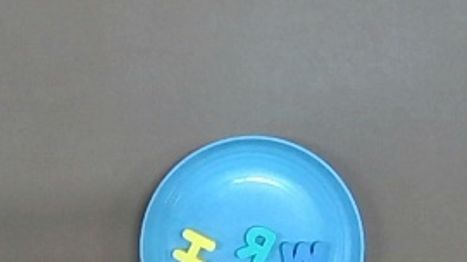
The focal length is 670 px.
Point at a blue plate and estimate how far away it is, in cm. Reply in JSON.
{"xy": [252, 243], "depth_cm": 60.3}
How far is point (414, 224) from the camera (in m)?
0.61
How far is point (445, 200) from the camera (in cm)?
61.4
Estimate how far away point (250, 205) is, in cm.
60.7
